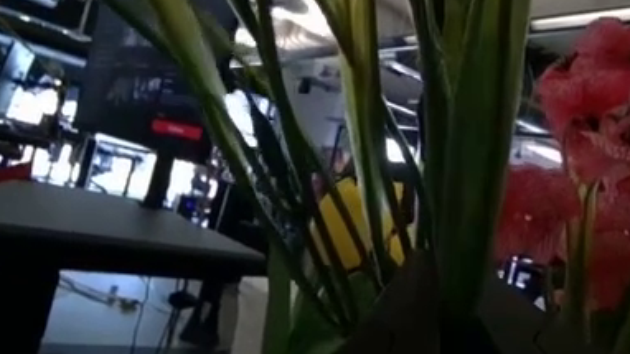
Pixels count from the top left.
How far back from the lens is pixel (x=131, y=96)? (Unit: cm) The camera is 113.2 cm from pixel (x=131, y=96).
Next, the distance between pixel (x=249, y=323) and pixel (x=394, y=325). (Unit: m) Approximately 2.540 m.
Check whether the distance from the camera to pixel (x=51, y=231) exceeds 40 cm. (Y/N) Y
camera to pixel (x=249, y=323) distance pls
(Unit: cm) About 250.8 cm.
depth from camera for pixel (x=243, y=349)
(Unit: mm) The depth is 2524 mm.
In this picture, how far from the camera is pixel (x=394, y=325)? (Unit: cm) Around 7.1 cm.
